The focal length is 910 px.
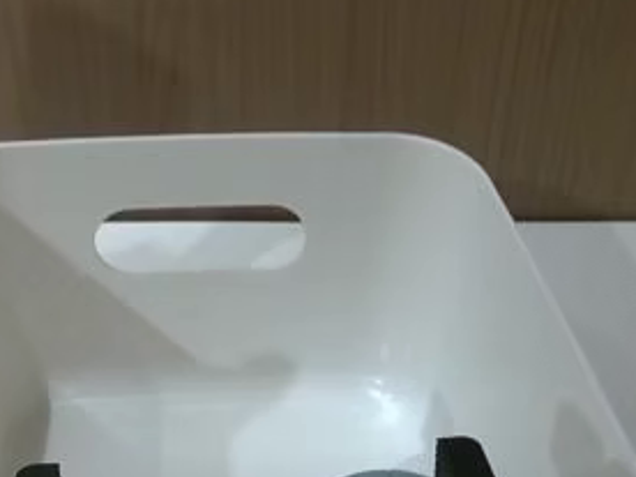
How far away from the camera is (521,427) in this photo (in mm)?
280

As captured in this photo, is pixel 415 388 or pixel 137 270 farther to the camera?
pixel 415 388

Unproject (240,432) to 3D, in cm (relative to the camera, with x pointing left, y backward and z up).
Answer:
(3.1, -36.3, -7.7)

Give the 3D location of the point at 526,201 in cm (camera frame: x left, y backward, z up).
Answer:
(-10.8, -48.6, 2.0)

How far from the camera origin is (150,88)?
42.6cm

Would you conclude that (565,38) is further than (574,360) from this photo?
Yes

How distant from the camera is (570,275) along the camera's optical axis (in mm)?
462

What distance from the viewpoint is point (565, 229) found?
49.0cm

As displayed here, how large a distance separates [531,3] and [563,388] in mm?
222

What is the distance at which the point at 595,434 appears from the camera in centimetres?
23.5

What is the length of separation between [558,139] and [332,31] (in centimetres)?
13.0

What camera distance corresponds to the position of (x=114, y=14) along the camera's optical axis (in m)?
0.401

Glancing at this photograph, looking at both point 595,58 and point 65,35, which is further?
point 595,58

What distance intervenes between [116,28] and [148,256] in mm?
115

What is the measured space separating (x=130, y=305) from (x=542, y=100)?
0.225m

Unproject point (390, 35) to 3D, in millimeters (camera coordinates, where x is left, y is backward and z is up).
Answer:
(-33, -420, 94)

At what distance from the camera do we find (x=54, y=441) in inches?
13.97

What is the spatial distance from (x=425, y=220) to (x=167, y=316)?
0.108m

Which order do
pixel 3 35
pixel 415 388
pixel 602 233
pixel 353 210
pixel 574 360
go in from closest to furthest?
pixel 574 360 → pixel 353 210 → pixel 415 388 → pixel 3 35 → pixel 602 233

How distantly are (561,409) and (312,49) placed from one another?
22.5 centimetres

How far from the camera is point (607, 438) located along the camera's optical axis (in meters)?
0.228

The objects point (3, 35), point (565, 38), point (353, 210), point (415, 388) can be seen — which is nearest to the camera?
point (353, 210)

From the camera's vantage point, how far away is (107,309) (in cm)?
35.4
